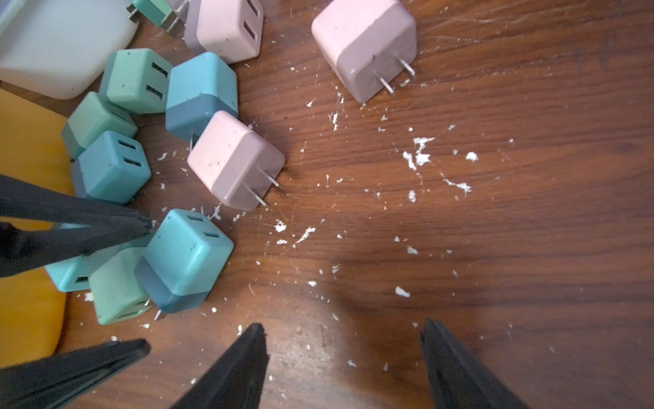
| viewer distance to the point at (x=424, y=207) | 13cm |
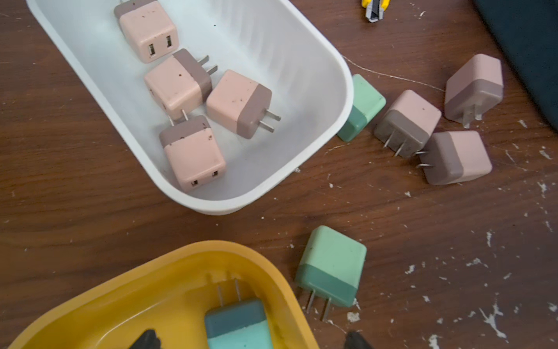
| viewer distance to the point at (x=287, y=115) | 26cm |
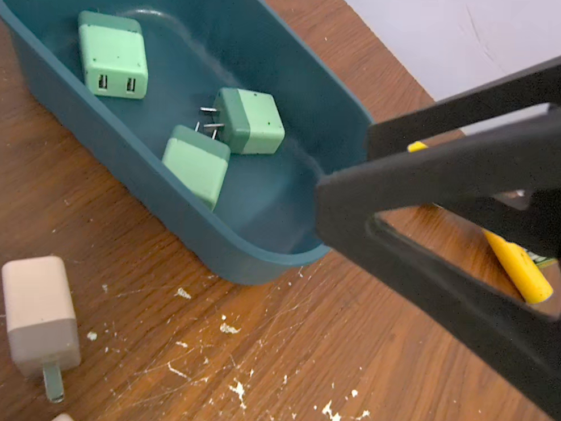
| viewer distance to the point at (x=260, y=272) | 23cm |
